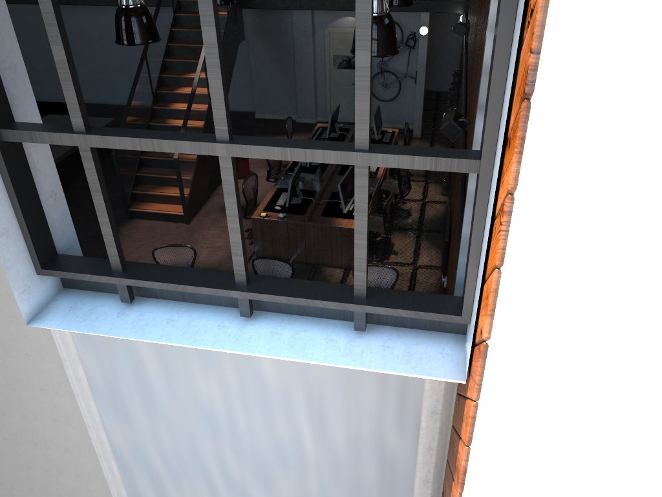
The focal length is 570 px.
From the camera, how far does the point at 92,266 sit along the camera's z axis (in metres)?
3.14

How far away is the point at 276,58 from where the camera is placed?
45.3 ft

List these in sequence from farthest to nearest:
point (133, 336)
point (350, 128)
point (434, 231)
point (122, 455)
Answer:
point (350, 128) → point (434, 231) → point (122, 455) → point (133, 336)

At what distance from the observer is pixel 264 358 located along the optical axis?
372cm

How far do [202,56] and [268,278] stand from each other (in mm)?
8247

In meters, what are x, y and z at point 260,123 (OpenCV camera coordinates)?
(-1.78, -3.14, 14.40)

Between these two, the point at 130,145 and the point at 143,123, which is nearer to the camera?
the point at 130,145

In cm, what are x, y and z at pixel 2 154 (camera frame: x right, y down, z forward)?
(-159, -45, 277)

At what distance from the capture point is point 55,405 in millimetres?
4469

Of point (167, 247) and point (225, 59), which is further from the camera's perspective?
point (225, 59)

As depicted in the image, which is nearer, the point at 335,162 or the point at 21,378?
the point at 335,162

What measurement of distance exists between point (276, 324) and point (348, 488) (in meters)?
1.90

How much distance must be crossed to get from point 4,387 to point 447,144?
321 inches

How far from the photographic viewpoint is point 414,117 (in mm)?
13756

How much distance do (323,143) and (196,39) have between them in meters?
9.94

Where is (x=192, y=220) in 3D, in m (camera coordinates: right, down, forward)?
(-2.50, -0.50, 10.33)

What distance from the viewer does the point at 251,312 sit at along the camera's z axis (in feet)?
10.1

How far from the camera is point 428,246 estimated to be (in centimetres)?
949

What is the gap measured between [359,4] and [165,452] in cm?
373

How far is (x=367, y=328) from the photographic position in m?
3.04

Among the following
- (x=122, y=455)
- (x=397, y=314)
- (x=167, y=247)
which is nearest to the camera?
(x=397, y=314)

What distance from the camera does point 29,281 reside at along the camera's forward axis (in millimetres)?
3102

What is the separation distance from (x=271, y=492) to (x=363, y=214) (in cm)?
289
